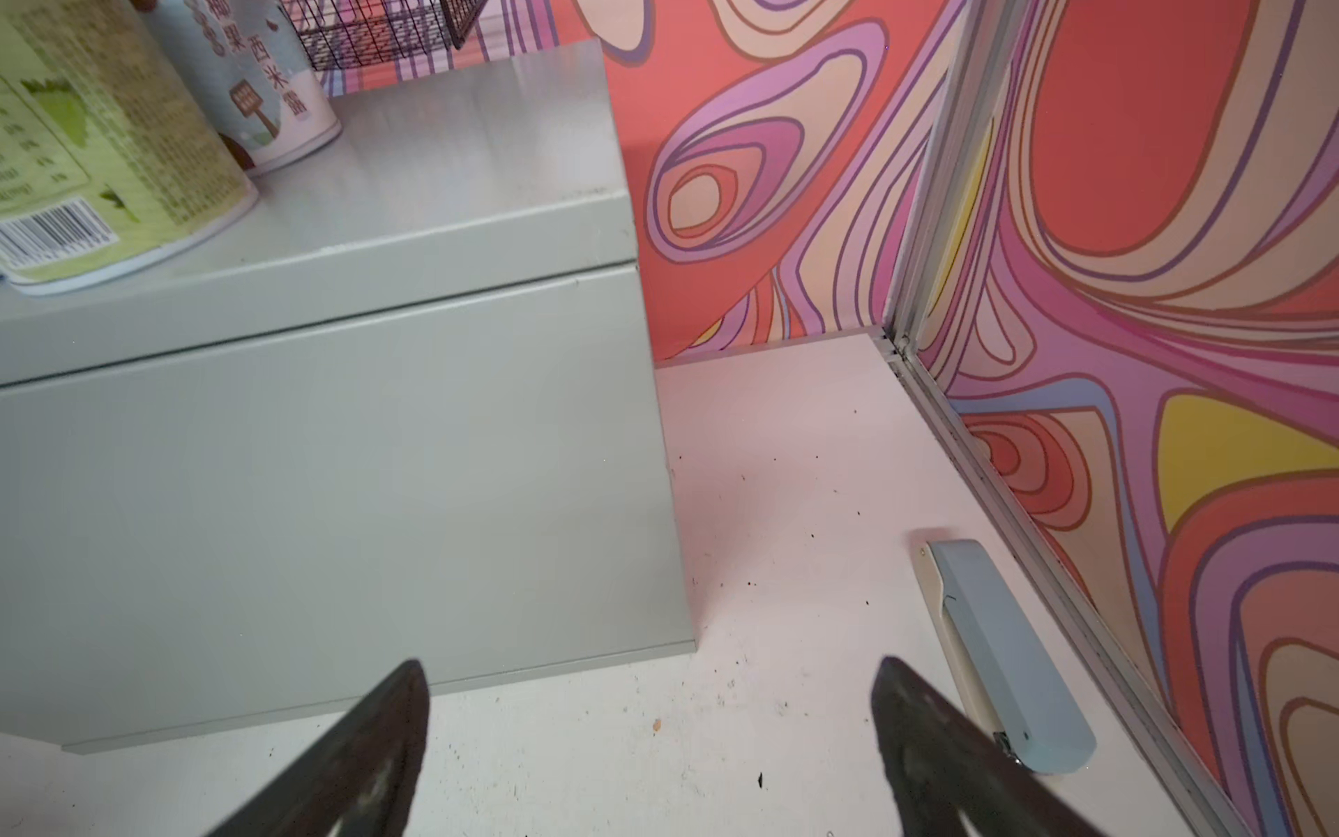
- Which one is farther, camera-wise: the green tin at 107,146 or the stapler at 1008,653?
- the stapler
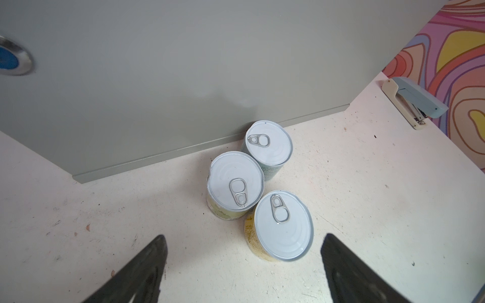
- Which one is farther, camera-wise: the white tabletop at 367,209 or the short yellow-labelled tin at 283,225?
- the white tabletop
